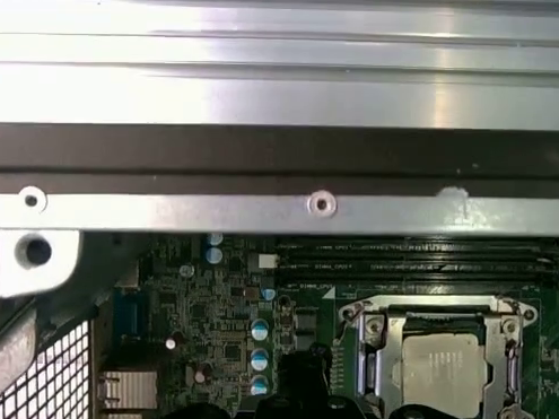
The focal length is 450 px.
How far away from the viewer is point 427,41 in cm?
24.6

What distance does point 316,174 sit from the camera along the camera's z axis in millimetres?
77

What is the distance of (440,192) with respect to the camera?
0.08m

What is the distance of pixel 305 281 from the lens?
0.23m

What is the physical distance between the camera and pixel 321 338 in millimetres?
230

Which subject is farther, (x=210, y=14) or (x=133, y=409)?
(x=210, y=14)

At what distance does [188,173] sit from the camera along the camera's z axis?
0.08 meters

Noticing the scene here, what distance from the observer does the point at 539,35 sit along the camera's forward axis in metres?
0.25

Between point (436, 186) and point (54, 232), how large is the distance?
0.07 m

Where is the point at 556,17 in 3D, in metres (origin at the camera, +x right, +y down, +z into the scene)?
(0.155, -0.107, 0.248)

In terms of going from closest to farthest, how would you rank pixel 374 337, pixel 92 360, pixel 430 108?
pixel 92 360 → pixel 374 337 → pixel 430 108

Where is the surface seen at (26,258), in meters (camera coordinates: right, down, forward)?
(-0.046, 0.009, 0.080)

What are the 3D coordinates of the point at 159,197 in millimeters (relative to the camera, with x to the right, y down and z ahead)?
(-21, -2, 77)

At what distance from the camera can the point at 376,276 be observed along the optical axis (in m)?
0.23

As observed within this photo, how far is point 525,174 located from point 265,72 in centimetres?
18.6

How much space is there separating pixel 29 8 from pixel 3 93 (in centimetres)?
4.8

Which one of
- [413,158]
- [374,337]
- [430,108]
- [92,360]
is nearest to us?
[413,158]

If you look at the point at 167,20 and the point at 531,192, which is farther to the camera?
the point at 167,20

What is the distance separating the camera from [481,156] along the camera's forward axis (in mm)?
77

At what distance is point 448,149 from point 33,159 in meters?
0.07

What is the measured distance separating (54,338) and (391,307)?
0.508 feet

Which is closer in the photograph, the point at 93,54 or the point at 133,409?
the point at 133,409

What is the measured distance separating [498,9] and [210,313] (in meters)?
0.23
